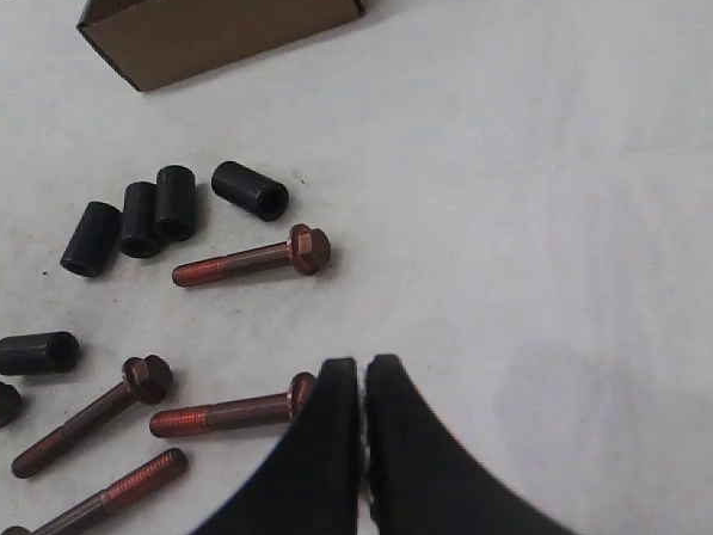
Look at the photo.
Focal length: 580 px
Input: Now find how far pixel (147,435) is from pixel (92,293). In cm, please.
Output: 8.5 cm
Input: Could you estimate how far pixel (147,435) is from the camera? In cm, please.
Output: 22.7 cm
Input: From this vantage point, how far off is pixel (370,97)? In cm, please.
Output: 26.9 cm
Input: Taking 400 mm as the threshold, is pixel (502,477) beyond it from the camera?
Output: no
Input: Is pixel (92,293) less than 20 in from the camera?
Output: yes
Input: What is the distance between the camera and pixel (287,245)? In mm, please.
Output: 226 mm
